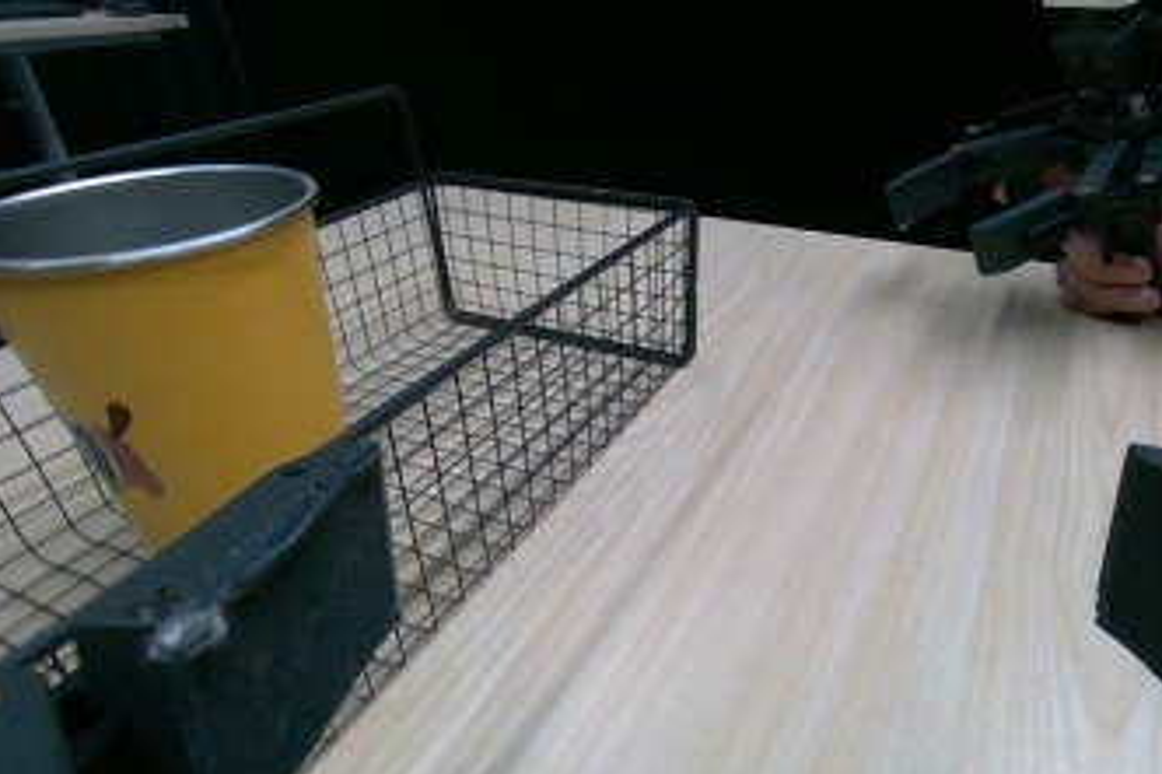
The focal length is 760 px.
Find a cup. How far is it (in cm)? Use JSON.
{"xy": [166, 330], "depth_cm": 17.5}
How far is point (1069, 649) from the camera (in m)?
0.216
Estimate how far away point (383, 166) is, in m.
1.372
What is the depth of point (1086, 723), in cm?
19.6
